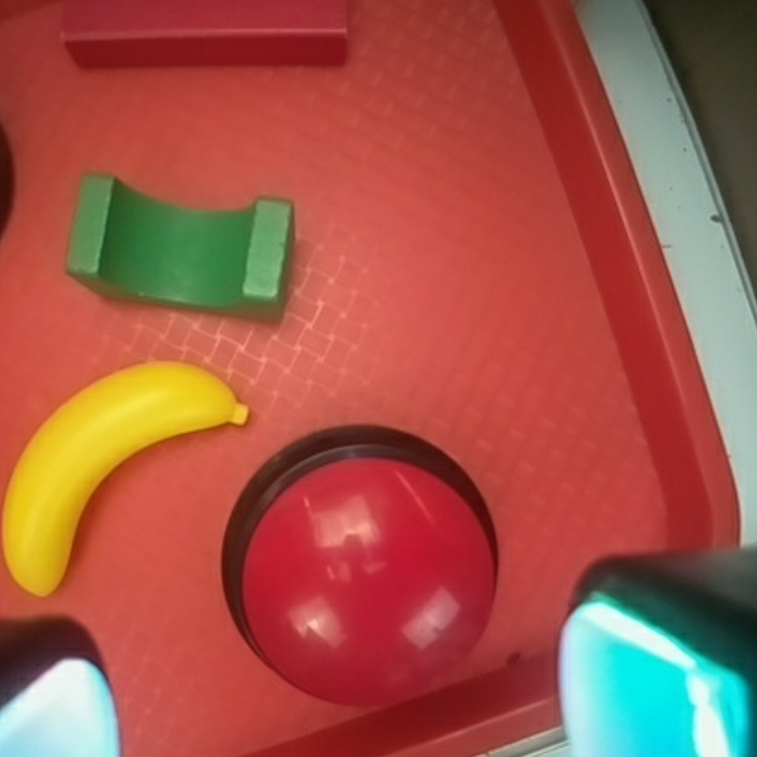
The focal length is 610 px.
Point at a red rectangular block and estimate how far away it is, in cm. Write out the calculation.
Location: (119, 23)
Edge pixels: (63, 24), (345, 24)
Size in the image = 345 - 63 = 282 px
Actual size ≈ 9.0 cm
Distance = focal length × actual size / size in the image = 610 × 9.0 / 282 = 19.5 cm
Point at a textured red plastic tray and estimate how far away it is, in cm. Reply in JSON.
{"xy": [483, 310], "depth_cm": 20.6}
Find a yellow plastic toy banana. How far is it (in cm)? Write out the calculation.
Location: (143, 406)
Edge pixels: (4, 545), (202, 370)
Size in the image = √((202 - 4)² + (545 - 370)²) = 264 px
Actual size ≈ 8.0 cm
Distance = focal length × actual size / size in the image = 610 × 8.0 / 264 = 18.5 cm
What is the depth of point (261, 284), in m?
0.170
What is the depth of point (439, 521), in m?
0.169
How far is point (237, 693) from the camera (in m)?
0.204
